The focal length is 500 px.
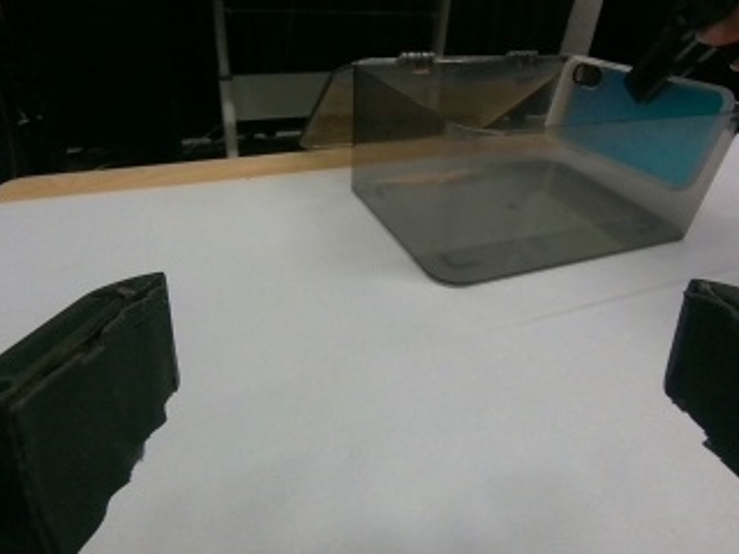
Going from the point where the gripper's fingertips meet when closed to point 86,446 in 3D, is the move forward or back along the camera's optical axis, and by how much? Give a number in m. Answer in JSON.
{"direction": "back", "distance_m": 0.048}

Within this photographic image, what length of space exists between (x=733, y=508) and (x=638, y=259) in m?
0.192

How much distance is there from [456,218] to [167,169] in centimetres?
30.8

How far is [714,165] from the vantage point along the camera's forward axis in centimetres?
34.2

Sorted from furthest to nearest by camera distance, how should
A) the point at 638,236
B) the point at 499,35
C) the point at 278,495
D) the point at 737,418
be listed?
the point at 499,35
the point at 638,236
the point at 278,495
the point at 737,418

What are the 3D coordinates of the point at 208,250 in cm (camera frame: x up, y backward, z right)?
(1.7, -33.0, -10.5)

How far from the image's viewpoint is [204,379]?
9.37 inches

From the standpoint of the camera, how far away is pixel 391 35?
1.857 meters

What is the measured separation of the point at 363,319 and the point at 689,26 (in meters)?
0.274

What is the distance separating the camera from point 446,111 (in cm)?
43.3

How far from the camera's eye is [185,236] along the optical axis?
342 millimetres

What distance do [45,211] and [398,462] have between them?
315 millimetres

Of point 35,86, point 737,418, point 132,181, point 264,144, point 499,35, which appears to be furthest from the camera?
point 499,35

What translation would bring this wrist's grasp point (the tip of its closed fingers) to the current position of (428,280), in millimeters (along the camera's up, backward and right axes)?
(5, -202, 26)

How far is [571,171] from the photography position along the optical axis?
11.45 inches

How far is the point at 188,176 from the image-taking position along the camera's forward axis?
0.456 meters

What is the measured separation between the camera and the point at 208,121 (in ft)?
5.940

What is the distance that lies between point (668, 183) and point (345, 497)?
0.292 m

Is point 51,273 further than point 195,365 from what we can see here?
Yes

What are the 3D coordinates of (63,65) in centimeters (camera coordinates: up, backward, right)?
(67.4, -159.7, -97.6)

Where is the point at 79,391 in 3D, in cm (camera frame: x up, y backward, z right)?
(-1.5, -6.4, -3.7)

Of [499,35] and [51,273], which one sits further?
[499,35]

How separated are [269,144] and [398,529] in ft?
6.612

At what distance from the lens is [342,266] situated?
1.061ft

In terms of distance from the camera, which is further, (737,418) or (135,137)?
(135,137)

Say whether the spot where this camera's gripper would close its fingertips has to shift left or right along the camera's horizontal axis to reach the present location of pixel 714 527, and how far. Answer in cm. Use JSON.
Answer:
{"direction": "right", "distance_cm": 12.2}

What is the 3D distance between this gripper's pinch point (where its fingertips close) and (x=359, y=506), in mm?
112
